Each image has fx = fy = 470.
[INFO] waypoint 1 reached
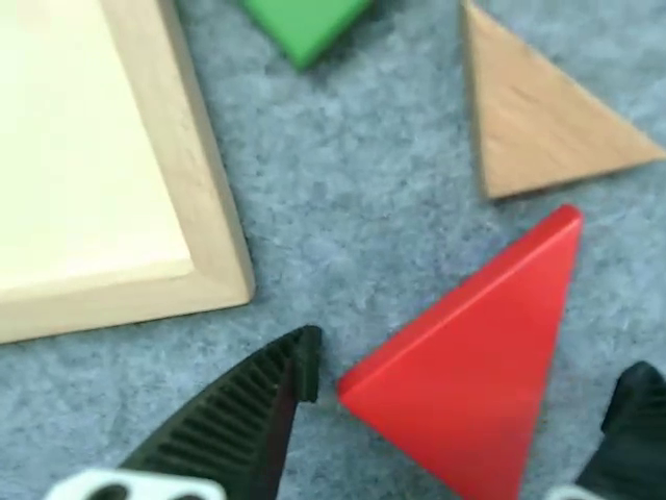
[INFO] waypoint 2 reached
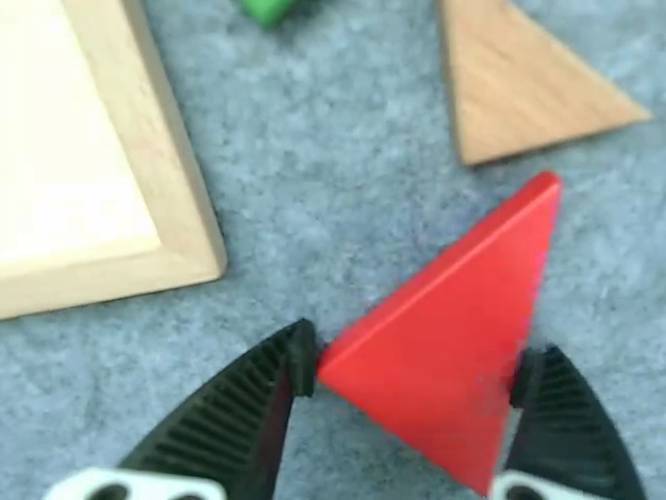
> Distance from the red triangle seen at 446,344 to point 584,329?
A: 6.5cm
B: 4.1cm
B: 4.1cm
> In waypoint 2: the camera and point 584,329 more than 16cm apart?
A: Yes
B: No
B: No
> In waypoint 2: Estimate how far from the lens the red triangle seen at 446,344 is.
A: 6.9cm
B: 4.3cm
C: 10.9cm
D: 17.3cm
C: 10.9cm
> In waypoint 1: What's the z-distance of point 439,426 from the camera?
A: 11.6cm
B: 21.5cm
A: 11.6cm
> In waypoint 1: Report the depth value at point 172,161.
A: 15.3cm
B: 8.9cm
B: 8.9cm
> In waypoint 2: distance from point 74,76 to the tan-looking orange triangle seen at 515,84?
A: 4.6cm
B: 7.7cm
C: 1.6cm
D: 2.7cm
B: 7.7cm
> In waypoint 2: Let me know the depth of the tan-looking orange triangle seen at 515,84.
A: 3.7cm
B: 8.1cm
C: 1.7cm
B: 8.1cm
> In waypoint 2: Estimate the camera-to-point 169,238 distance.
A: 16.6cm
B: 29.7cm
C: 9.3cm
C: 9.3cm
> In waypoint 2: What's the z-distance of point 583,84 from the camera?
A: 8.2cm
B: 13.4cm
A: 8.2cm
